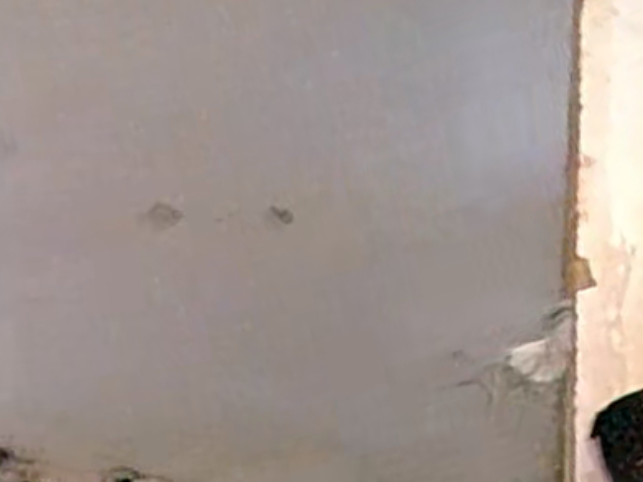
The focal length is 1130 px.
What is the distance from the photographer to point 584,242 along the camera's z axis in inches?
17.87

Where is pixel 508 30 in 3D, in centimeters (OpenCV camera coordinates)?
(11.7, -13.1, 70.1)

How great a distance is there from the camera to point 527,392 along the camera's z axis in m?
0.447

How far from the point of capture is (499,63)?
2.317 feet

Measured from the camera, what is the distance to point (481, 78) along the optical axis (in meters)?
0.716

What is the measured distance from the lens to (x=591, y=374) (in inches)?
16.63

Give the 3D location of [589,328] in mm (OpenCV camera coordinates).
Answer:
(104, 34, 432)

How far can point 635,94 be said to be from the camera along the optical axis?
1.687 ft

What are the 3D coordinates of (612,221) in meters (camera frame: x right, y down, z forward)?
(0.120, -0.008, 0.460)

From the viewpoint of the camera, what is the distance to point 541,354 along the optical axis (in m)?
0.449

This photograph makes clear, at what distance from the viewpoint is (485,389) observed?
460mm

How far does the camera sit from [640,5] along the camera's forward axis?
1.794 ft
